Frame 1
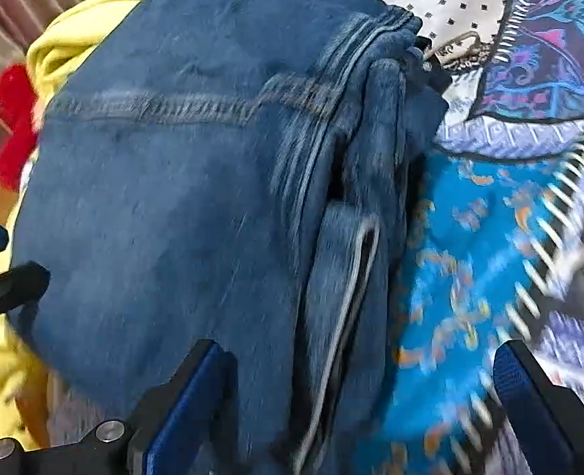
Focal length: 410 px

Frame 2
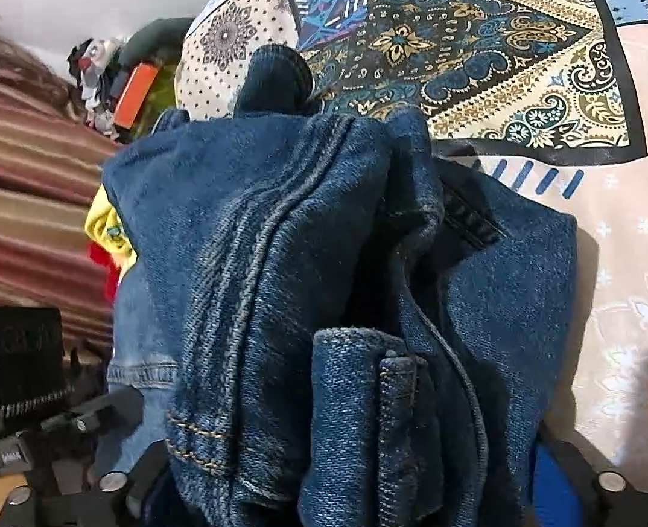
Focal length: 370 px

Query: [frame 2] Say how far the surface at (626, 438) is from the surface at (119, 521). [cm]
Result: approx 13.0 cm
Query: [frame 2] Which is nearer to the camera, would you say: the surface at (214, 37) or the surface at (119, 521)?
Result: The surface at (119, 521) is closer.
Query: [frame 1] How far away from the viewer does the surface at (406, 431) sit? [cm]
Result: That's 14.1 cm.
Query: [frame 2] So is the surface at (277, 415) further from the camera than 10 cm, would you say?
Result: no
